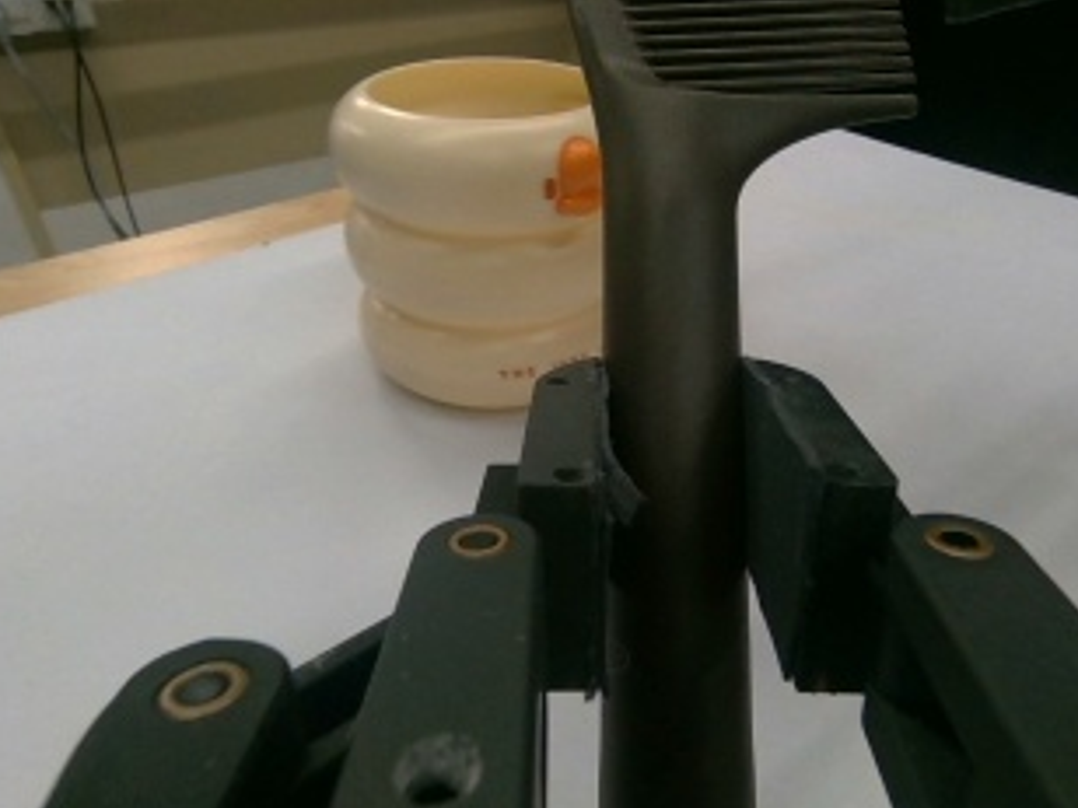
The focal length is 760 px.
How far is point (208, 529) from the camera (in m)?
0.22
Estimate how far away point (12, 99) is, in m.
1.17
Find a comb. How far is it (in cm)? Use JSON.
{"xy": [726, 75], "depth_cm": 9.4}
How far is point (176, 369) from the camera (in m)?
0.29
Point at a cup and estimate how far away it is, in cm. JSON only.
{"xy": [463, 131], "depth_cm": 21.3}
